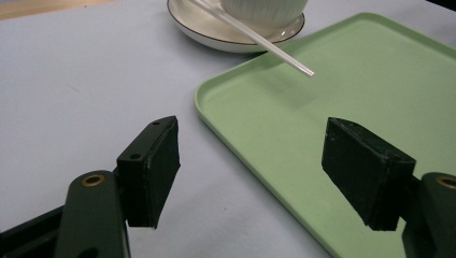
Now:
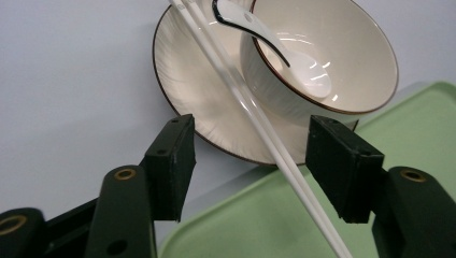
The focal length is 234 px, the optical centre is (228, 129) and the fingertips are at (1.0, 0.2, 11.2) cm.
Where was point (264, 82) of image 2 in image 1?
[243, 2]
